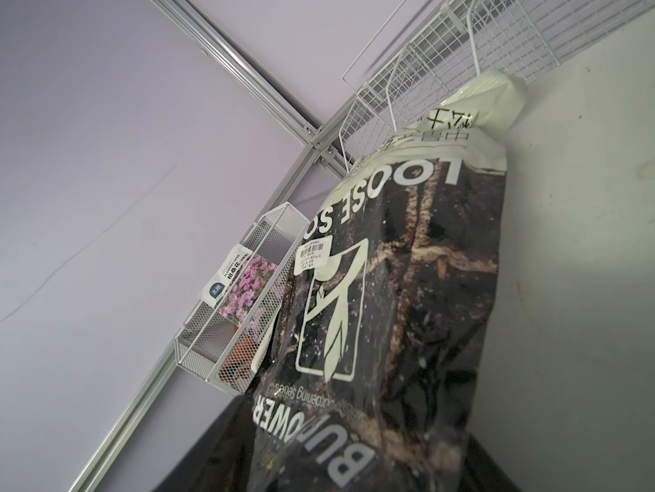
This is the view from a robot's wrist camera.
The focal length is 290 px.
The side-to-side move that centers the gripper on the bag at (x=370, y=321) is 1.3 centimeters right.
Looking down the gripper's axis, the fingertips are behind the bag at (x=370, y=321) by 2.0 centimeters.
